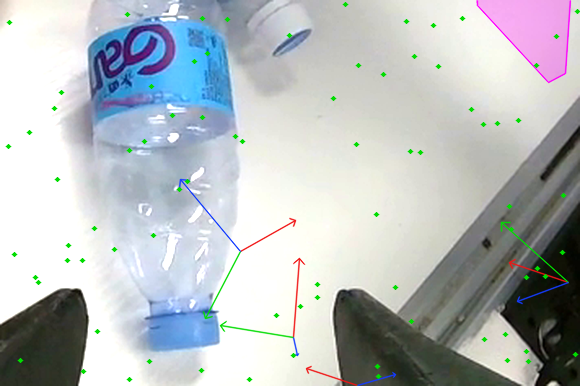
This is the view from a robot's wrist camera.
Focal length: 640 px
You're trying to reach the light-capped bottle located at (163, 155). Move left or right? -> Left.
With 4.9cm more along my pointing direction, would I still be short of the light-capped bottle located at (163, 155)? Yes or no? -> Yes.
